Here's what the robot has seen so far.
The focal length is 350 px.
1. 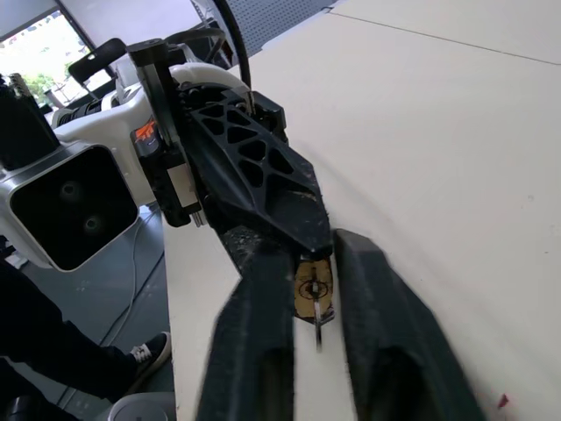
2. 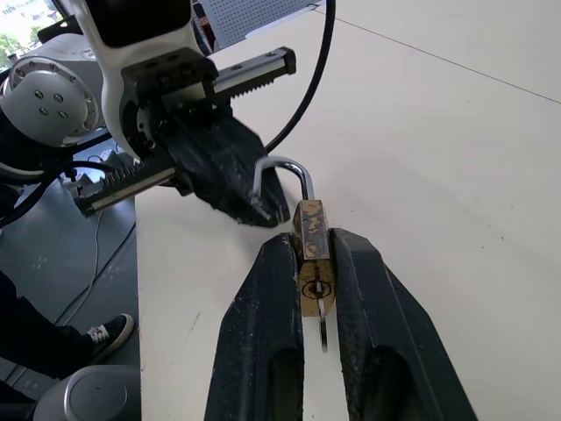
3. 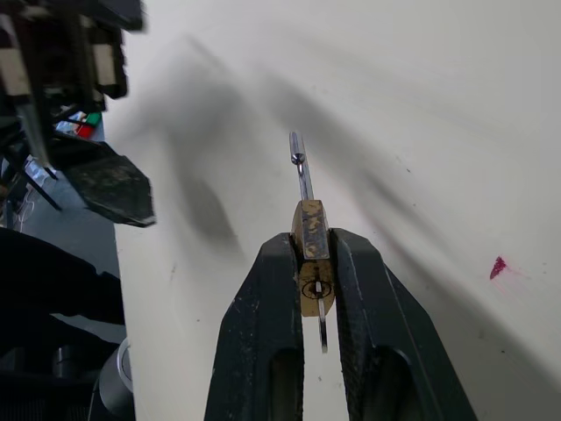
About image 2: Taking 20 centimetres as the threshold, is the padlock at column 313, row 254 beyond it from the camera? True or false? False
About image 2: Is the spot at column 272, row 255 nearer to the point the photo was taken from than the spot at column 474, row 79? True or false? True
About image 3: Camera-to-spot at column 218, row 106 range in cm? Somewhere near 24.2 centimetres.
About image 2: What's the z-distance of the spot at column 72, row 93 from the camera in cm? Estimated at 20.6 centimetres.
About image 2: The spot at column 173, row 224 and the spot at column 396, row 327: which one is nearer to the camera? The spot at column 396, row 327 is nearer.
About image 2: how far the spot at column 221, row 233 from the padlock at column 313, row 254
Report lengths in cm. They're about 22.3 centimetres apart.
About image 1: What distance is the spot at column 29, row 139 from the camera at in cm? 12.4 centimetres.
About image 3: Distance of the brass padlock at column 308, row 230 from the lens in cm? I'd say 9.2 centimetres.
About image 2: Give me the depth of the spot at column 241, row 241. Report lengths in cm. About 28.9 centimetres.
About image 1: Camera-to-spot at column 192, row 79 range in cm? That's 13.7 centimetres.
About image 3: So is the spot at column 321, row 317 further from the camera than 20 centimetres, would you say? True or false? False
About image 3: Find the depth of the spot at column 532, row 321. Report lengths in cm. Maybe 10.0 centimetres.
